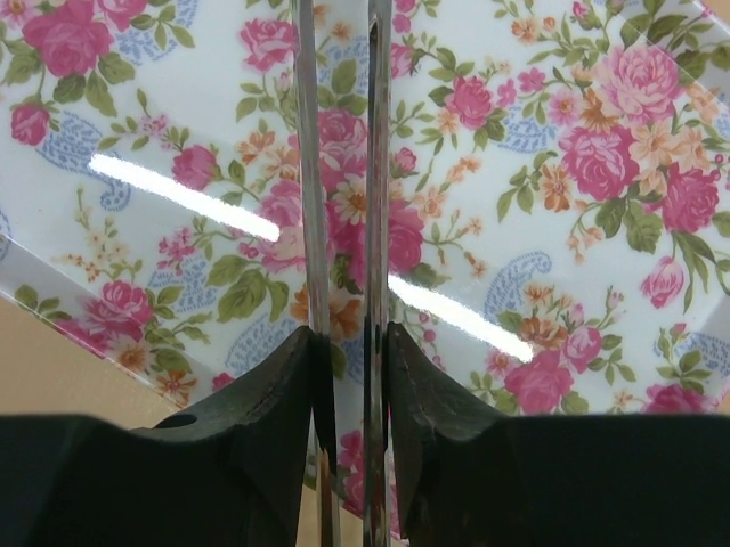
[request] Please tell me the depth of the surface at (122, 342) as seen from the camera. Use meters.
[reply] Approx. 0.144 m
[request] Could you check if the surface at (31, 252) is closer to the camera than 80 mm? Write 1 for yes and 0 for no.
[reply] 0
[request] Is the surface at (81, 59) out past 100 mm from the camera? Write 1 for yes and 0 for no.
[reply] 1
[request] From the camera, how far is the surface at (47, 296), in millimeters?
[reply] Approx. 140 mm
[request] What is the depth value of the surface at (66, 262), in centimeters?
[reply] Approx. 14.8 cm
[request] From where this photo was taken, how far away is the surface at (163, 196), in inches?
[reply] Approx. 5.9 in
